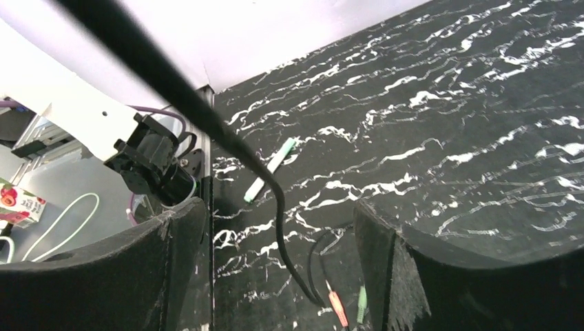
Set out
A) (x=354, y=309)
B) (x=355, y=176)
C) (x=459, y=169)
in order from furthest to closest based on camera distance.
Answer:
(x=355, y=176) > (x=459, y=169) > (x=354, y=309)

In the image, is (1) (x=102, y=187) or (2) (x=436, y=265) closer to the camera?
(2) (x=436, y=265)

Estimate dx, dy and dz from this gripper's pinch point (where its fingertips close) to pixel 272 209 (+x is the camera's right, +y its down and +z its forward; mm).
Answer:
(-20, 40, 268)

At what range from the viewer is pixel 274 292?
1.128 feet

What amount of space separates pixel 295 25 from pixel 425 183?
0.437m

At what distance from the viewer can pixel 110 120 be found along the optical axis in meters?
0.363

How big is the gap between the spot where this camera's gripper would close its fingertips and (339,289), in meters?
0.214

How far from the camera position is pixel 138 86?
26.01 inches

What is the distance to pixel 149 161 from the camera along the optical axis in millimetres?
379

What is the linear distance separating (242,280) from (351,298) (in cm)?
13.5

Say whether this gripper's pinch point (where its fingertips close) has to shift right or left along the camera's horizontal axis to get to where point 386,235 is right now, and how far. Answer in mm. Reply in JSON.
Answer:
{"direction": "right", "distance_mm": 39}

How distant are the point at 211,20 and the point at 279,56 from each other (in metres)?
0.157

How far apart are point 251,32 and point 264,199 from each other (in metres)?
0.376

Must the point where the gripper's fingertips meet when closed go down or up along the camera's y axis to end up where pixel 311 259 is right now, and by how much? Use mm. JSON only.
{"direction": "down", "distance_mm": 90}

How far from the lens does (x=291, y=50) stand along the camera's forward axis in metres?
0.651

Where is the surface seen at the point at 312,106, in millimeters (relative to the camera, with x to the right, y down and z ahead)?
(35, -109, 526)

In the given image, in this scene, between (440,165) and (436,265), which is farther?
(440,165)

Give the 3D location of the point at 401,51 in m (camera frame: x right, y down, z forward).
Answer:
(0.197, -0.211, 0.534)

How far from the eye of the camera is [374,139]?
0.432 metres

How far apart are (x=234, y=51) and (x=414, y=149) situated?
0.437 m

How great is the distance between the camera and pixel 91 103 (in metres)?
0.350

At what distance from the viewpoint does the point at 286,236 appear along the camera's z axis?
38.5 cm

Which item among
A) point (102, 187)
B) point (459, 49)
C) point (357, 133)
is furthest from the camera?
point (102, 187)

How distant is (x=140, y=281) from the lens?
3.34 inches

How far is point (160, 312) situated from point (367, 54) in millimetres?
567

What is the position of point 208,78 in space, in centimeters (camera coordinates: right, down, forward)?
(-19.1, -20.5, 67.7)

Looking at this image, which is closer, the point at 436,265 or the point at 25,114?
the point at 436,265
